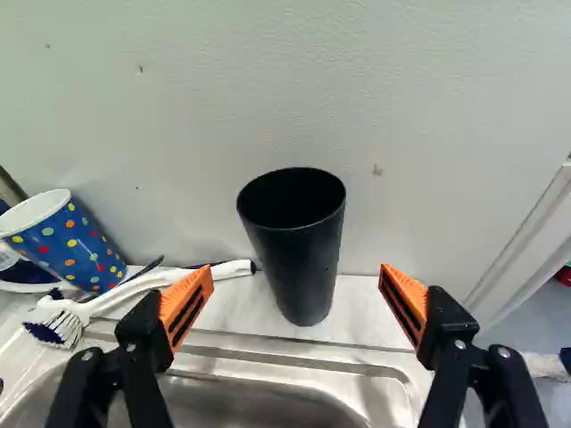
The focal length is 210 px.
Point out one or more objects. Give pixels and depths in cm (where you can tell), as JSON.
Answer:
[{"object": "white brush", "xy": [144, 288]}, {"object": "black cup", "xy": [297, 254], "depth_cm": 15.9}, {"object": "wall", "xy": [401, 115], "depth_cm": 17.1}, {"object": "blue dotted cup", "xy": [79, 248], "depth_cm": 27.1}]

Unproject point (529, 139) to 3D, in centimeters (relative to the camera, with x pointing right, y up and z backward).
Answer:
(19.3, 6.8, -16.8)

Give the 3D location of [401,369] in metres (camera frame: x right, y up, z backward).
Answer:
(0.110, -0.151, -0.215)

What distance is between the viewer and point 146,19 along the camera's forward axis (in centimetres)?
15.1

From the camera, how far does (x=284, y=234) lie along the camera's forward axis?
143 millimetres

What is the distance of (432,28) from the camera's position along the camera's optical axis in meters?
0.136

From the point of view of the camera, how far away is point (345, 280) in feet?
0.988

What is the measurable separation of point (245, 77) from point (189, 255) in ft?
0.864

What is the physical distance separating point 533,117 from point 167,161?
0.330 metres

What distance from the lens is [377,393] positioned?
0.669ft

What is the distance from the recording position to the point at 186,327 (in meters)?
0.142

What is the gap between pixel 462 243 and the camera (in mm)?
245

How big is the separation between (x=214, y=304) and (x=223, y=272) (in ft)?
0.145

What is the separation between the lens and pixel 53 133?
22.6 centimetres

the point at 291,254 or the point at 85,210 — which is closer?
the point at 291,254

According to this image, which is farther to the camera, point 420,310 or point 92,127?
point 92,127

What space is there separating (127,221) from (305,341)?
0.294 m

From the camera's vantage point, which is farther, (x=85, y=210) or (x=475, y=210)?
(x=85, y=210)
